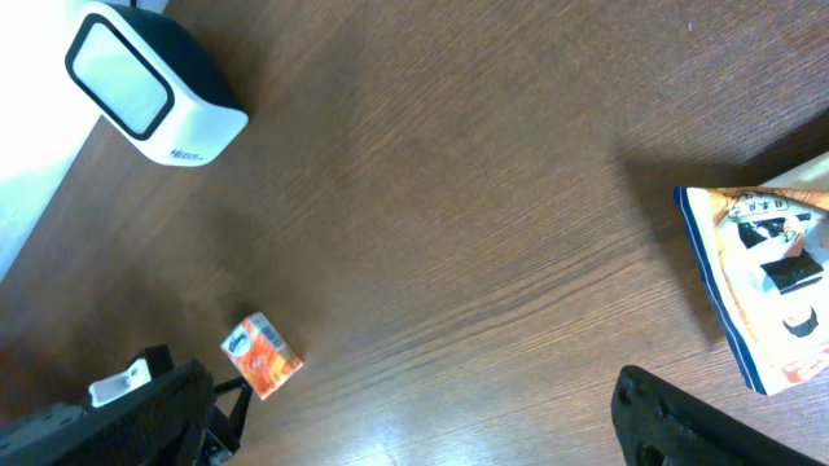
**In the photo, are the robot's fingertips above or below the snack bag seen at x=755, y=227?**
The robot's fingertips appear below the snack bag seen at x=755, y=227 in the photo.

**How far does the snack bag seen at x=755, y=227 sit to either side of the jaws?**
About 176 mm right.

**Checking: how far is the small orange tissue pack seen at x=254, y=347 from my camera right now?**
Depth: 438 mm.

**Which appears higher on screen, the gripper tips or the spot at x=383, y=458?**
The gripper tips are higher in the picture.

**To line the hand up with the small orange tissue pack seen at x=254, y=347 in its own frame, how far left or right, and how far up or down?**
It's 165 mm left and 220 mm down in the gripper's frame.

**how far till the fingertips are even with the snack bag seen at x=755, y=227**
124 mm ahead.

